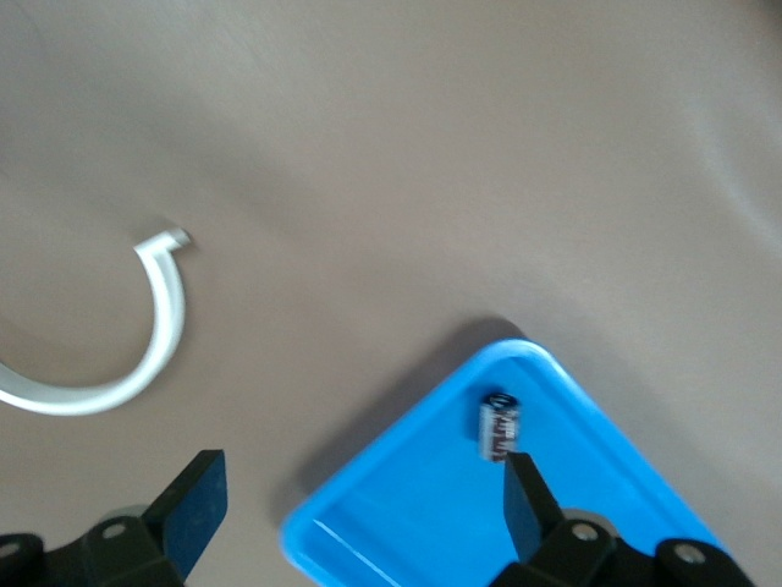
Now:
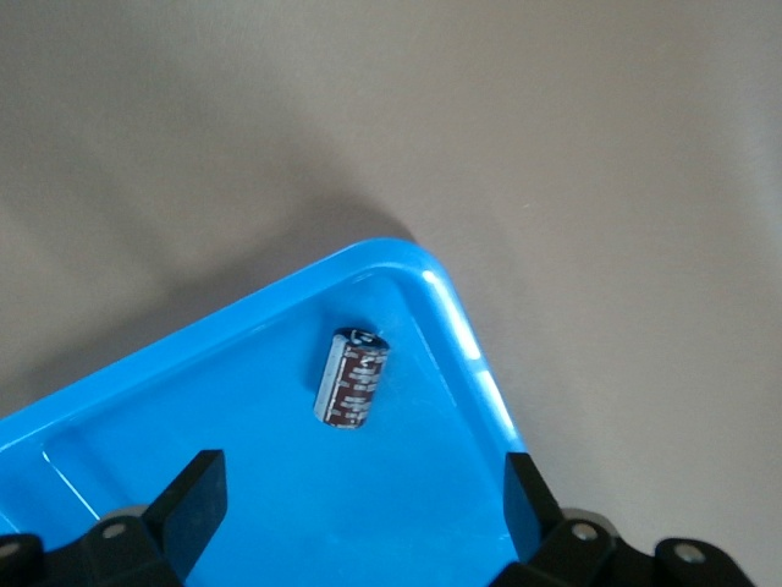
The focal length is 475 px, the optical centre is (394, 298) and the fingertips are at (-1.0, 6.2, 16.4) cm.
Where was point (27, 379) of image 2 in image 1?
[298, 482]
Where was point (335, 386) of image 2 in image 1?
[490, 437]
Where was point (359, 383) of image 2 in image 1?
[506, 432]
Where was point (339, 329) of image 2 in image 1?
[482, 398]
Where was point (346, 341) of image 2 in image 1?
[490, 407]
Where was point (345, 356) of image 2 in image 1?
[491, 417]
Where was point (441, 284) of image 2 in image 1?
[547, 359]
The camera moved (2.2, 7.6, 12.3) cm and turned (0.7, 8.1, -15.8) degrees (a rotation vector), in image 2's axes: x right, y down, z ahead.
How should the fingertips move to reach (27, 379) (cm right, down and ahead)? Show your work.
In image 1: (298, 482)
Lens distortion: small
Corrected for the turn = (298, 482) rotated by (-0.7, -8.1, 15.8) degrees = (175, 453)
Shift in x = 175 - 27 = 148 px
Pixels from centre = 175 - 394 = -219 px
Depth = (focal length × move right - pixels from centre × move ahead) / shift = (475 × 2.2 - (-219) × 12.3) / 148 = (1045 - (-2693.7)) / 148 = 3738.7 / 148 = 25.3 cm
Right of the camera ≈ -19.8 cm
Down from the camera ≈ 4.3 cm
From the fingertips = (right, down, depth) - fingertips = (-19.8, 4.3, 25.3) - (-1.0, 6.2, 16.4) = (-18.8, -1.9, 8.9) cm
Would the fingertips close on that exact spot? no
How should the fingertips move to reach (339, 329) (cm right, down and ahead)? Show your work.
In image 1: (482, 398)
Lens distortion: small
Corrected for the turn = (482, 398) rotated by (-0.7, -8.1, 15.8) degrees = (384, 414)
Shift in y = 414 - 329 = 85 px
Pixels from centre = 414 - 298 = 116 px
Depth = (focal length × move down - pixels from centre × move ahead) / shift = (475 × 7.6 - 116 × 12.3) / 85 = (3610 - 1426.8) / 85 = 2183.2 / 85 = 25.7 cm
Right of the camera = (x - centre x) × depth / focal length = (339 - 394) × 25.7 / 475 = -3.0 cm
Down from the camera = (y - centre y) × depth / focal length = (329 - 298) × 25.7 / 475 = 1.7 cm
From the fingertips = (right, down, depth) - fingertips = (-3.0, 1.7, 25.7) - (-1.0, 6.2, 16.4) = (-2.0, -4.5, 9.3) cm
Would the fingertips close on that exact spot? no
